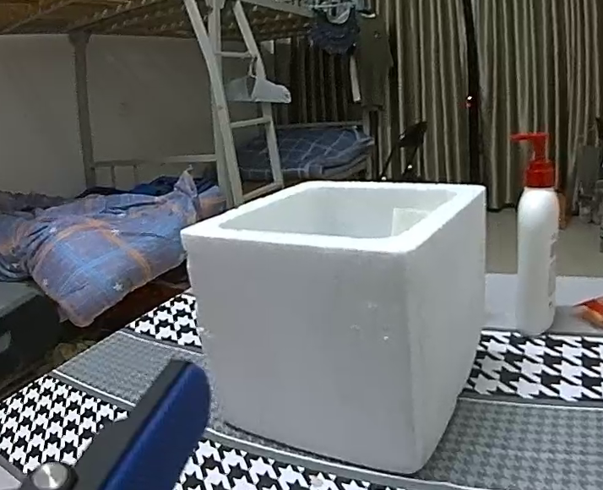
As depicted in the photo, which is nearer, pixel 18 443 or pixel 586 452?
pixel 586 452

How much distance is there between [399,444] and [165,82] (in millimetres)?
3246

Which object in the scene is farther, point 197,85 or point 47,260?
point 197,85

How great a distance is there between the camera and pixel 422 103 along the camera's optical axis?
3.808m

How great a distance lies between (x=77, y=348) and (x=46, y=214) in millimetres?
471

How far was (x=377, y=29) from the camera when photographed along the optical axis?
360.0 centimetres

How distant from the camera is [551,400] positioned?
359 millimetres

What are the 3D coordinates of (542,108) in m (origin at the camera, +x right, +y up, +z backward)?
(1.738, 1.006, -3.400)

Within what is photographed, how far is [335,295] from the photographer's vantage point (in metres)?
0.292

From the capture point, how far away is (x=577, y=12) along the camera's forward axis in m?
3.068

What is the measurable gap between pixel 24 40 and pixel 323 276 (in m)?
2.598

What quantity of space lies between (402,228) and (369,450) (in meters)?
0.183

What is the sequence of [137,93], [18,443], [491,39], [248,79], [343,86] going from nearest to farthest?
1. [18,443]
2. [248,79]
3. [137,93]
4. [491,39]
5. [343,86]

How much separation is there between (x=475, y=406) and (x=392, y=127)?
12.445 ft

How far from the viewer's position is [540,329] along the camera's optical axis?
46.2cm

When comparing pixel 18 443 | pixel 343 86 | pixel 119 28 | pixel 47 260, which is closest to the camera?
pixel 18 443

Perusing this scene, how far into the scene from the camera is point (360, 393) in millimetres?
305

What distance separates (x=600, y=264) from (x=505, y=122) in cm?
151.6

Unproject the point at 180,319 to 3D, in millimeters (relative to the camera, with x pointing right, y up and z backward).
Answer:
(-148, -89, -609)

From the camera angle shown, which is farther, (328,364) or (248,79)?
(248,79)

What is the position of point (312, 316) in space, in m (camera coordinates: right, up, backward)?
(0.006, -0.042, -0.306)

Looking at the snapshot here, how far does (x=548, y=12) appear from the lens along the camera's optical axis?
10.412 ft

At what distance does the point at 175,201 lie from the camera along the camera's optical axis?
181.5cm
